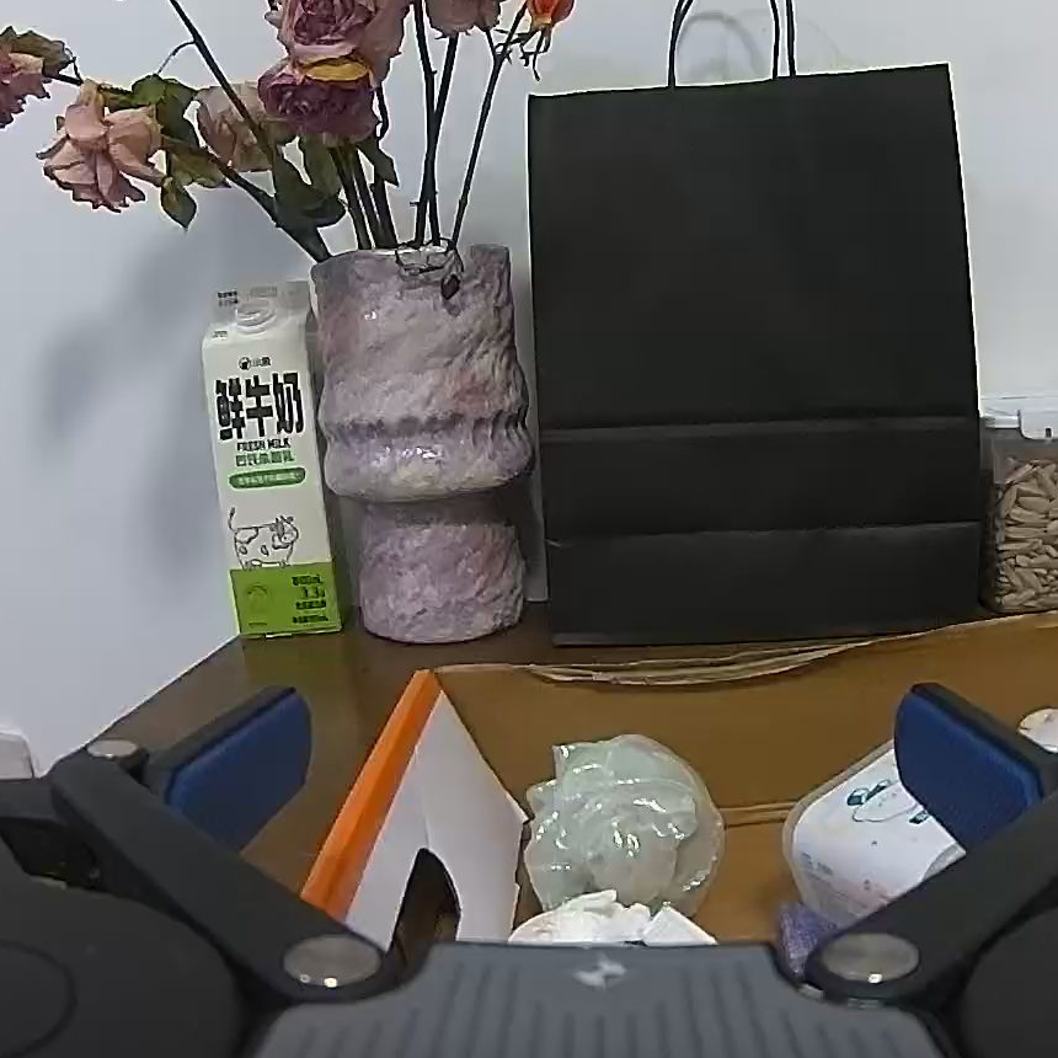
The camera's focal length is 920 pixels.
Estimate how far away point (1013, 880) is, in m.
0.069
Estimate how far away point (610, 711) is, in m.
0.321
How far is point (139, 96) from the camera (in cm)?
48.6
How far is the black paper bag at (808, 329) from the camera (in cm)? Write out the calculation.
True size ≈ 25.2 cm
Edge pixels: (536, 343), (971, 321)
Size in pixels = √((971 - 536)² + (343 - 321)²) = 436 px
Depth = focal length · true size / size in pixels = 920 · 25.2 / 436 = 53.2 cm
